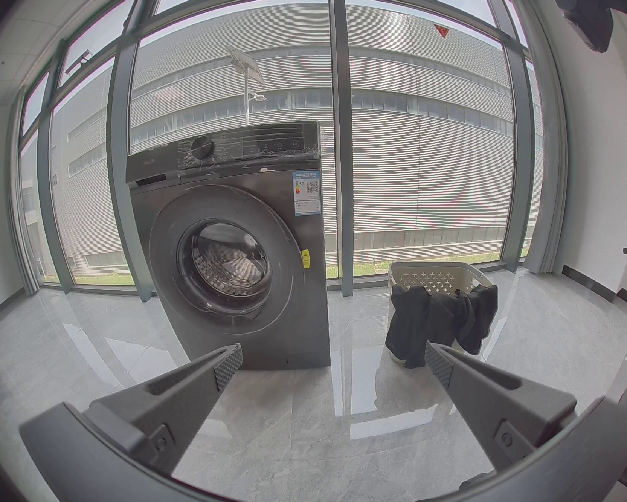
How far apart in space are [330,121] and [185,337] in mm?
1240

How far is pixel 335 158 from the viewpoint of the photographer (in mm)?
979

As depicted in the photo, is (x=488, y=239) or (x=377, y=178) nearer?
(x=377, y=178)

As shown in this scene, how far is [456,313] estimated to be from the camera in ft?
1.634

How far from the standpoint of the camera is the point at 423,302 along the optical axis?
525 millimetres

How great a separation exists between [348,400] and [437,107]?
1610 mm

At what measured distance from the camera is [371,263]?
1.280 m

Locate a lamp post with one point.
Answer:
[244,72]

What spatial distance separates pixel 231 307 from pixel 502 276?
1.854 metres

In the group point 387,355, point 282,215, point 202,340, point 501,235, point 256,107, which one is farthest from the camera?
point 501,235

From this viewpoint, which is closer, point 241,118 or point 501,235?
point 241,118

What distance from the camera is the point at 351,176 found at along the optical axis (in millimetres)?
942

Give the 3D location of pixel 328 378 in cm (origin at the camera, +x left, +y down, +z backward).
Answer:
(-5.1, 48.2, -65.7)

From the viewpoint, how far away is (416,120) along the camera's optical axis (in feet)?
3.123

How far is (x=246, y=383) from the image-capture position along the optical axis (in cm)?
65.0

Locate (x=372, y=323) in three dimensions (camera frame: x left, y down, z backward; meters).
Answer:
(-0.296, 0.370, -0.929)

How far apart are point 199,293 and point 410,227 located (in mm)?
1213

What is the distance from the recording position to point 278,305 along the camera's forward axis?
1.923ft
